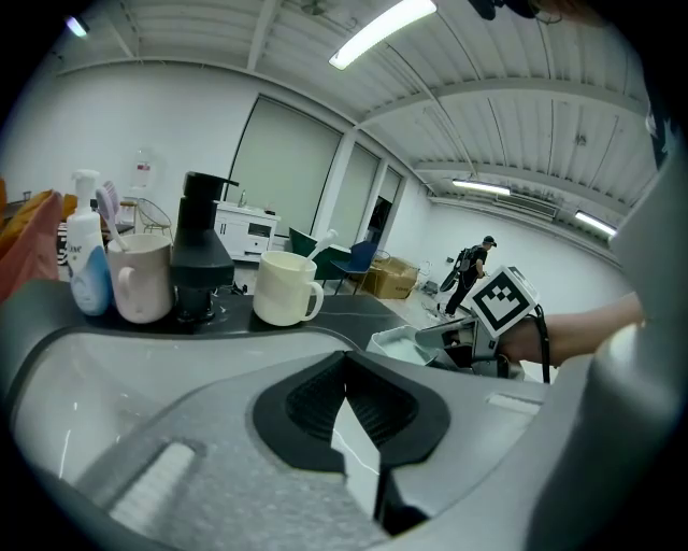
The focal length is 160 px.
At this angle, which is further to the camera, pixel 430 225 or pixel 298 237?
pixel 430 225

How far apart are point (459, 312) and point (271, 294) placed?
402.2 centimetres

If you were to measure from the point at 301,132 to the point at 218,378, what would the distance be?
3127 millimetres

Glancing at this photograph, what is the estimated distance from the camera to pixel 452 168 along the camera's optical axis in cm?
248.2

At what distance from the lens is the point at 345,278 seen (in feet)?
9.093

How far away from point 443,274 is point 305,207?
3.743 metres

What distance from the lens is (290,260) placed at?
0.838 ft

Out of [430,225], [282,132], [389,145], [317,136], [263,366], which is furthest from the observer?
[430,225]

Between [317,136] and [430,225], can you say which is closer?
[317,136]

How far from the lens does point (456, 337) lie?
198 millimetres

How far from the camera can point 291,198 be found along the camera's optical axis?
8.108 ft

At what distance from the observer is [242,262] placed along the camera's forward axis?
214.7 cm

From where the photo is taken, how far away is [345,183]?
2.848 m

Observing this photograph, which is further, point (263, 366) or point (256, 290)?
point (256, 290)

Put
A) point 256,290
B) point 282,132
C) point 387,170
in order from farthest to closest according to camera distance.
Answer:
point 387,170, point 282,132, point 256,290

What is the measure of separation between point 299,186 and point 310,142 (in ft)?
2.565

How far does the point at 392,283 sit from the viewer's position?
255.5 cm

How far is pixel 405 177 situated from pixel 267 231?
346.1cm

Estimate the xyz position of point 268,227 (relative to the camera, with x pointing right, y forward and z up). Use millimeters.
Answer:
(-971, 1924, 594)

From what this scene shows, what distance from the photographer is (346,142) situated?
7.924 ft

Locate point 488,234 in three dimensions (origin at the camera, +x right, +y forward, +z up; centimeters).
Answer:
(349.3, 307.4, 96.1)

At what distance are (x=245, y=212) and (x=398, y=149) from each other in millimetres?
3148

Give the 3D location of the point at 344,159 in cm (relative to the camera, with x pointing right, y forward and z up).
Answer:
(1.2, 253.9, 204.1)
